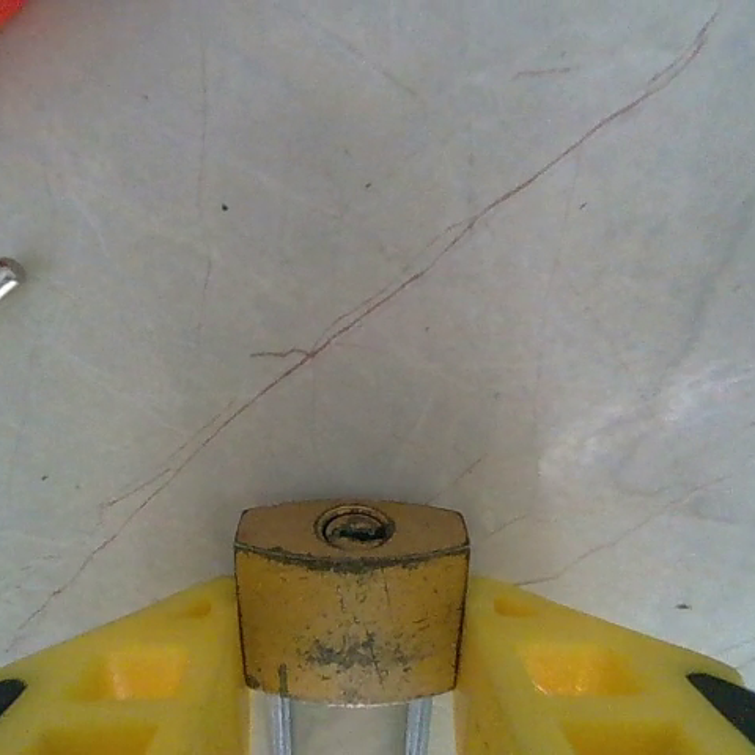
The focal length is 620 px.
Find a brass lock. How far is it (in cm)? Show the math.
Pixel: (349, 585)
Opposite edges: (238, 602), (463, 602)
Size in the image = 463 - 238 = 225 px
Physical size ≈ 2.9 cm
Distance from the camera = focal length · physical size / size in the image = 620 · 2.9 / 225 = 8.0 cm
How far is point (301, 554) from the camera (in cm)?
7.5
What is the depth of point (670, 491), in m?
0.090
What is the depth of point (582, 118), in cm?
7.5
